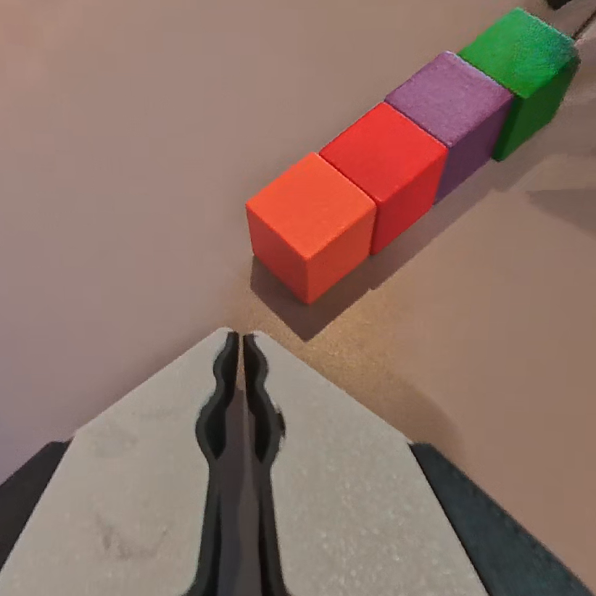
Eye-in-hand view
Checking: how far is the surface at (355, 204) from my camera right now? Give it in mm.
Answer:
about 162 millimeters
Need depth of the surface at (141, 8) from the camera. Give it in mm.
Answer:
about 241 millimeters
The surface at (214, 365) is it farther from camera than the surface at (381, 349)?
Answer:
no
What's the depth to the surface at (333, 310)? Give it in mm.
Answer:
about 175 millimeters
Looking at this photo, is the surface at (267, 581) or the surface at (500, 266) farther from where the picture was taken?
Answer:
the surface at (500, 266)
